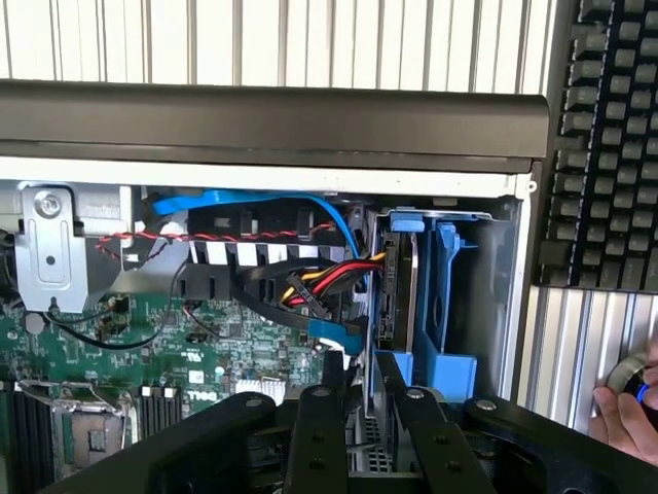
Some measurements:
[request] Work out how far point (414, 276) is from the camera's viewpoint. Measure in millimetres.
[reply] Depth: 215 millimetres.
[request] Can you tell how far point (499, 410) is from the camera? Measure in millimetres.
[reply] Its depth is about 100 millimetres.
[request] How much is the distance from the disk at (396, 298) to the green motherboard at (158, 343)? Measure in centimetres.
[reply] Best guess: 25.1 centimetres.
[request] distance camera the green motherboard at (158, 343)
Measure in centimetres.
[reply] I'd say 36.8 centimetres.
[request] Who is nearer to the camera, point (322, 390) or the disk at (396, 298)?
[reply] Point (322, 390), it seems.
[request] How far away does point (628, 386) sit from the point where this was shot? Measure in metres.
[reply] About 0.361 metres.
